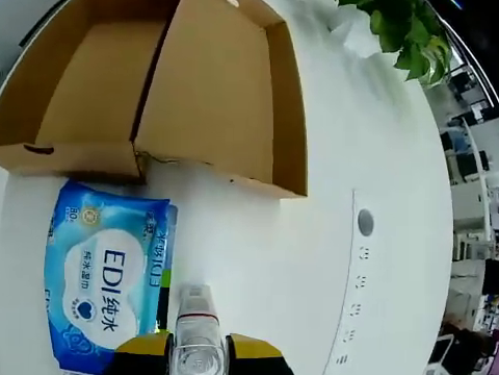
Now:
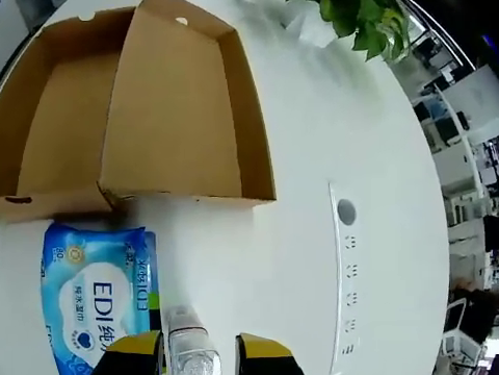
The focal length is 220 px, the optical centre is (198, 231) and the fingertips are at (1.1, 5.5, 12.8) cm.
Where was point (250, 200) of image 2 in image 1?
[284, 191]
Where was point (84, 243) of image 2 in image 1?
[102, 206]
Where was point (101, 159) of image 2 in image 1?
[139, 120]
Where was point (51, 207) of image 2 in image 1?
[72, 163]
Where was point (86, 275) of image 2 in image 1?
[99, 241]
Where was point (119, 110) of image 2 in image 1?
[161, 77]
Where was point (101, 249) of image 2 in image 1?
[120, 215]
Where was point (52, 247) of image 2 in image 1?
[66, 206]
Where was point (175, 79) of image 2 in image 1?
[222, 57]
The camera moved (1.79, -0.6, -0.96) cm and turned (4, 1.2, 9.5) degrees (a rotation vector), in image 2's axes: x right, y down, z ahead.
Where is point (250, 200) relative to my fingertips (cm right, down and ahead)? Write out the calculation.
Same point in image 1: (284, 191)
Lens distortion: too large to triangulate
Depth ≈ 19.2 cm
Right of the camera ≈ 4.7 cm
Down from the camera ≈ -2.7 cm
Offset = (right, down, depth) − fingertips = (4.7, -2.7, 19.2) − (1.1, 5.5, 12.8) = (3.6, -8.2, 6.4) cm
If I closed now, would that point be between the fingertips? no
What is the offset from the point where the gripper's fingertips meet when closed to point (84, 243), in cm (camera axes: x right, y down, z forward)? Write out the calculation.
Same point in image 1: (102, 206)
Lens distortion: too large to triangulate
Depth ≈ 18.0 cm
Right of the camera ≈ -10.3 cm
Down from the camera ≈ 1.1 cm
Offset = (right, down, depth) − fingertips = (-10.3, 1.1, 18.0) − (1.1, 5.5, 12.8) = (-11.4, -4.4, 5.2) cm
If I closed now, would that point be between the fingertips? no
